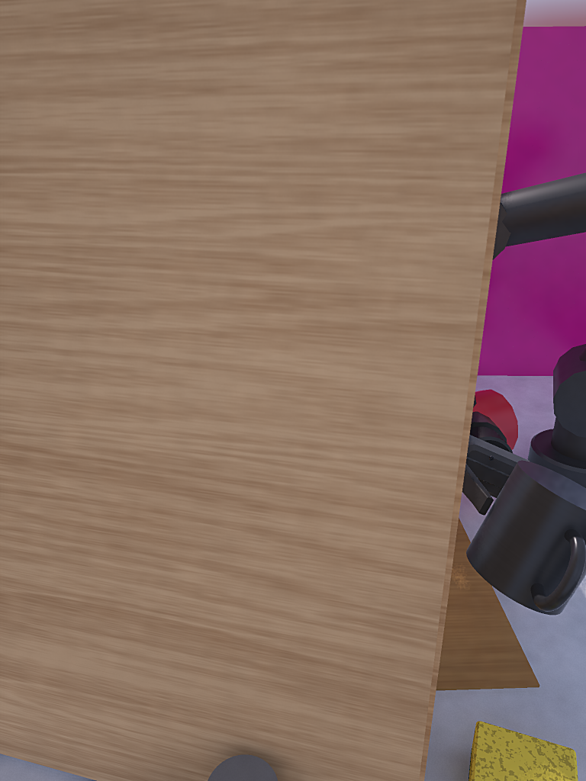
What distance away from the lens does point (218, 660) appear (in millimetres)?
350

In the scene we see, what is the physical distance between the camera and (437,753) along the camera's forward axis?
45.6cm

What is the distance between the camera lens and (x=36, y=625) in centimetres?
38.0

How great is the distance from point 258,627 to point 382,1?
11.82 inches

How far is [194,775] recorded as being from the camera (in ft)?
1.32

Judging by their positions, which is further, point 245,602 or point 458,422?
point 245,602

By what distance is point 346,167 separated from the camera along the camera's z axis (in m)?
0.22

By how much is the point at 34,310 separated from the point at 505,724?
47.2 centimetres

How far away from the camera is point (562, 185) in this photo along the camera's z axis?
0.74 m

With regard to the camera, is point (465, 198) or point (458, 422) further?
point (458, 422)

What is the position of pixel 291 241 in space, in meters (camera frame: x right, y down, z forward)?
(0.000, -0.061, 0.239)

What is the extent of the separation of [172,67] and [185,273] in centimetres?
7.9

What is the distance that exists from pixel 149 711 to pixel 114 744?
0.173 ft

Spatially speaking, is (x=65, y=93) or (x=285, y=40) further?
(x=65, y=93)

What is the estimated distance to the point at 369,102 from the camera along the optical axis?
212mm

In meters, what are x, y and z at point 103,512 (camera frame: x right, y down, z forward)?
(-0.105, 0.067, 0.326)

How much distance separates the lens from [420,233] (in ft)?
0.74
